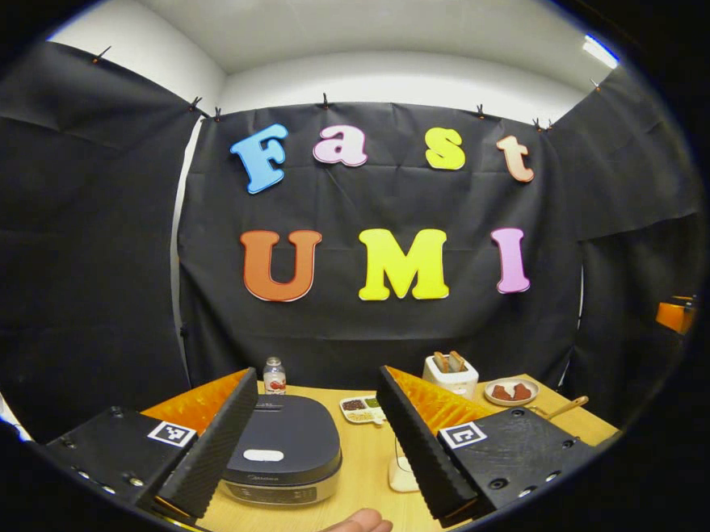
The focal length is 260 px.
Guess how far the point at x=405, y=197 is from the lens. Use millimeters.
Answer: 927 mm
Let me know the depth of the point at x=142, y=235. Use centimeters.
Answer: 67.5 cm
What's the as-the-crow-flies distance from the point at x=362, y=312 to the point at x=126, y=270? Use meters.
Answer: 0.852 m
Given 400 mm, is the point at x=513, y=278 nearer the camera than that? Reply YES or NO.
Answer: NO
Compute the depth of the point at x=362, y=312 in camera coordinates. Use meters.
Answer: 0.897 m
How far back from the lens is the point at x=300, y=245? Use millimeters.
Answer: 909 mm
